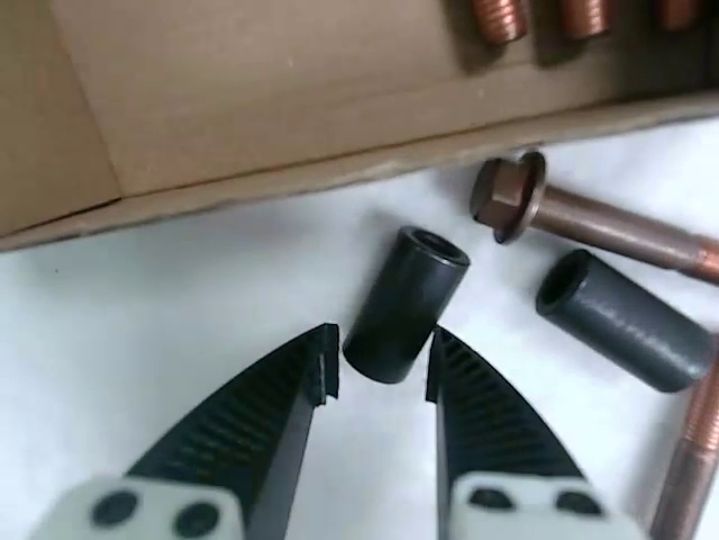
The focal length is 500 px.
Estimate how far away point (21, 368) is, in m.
0.153
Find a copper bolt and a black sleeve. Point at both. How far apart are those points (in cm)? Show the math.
Copper bolt: at (585, 221), depth ≈ 10.8 cm
Black sleeve: at (404, 303), depth ≈ 11.7 cm
Offset in the image plane ≈ 4.2 cm
Depth offset = 11.7 − 10.8 = 0.9 cm
Total distance = √(offset in the image plane² + depth offset²) = √(4.2² + 0.9²) = 4.3 cm
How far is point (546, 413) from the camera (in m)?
0.136
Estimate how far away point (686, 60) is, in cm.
10.5
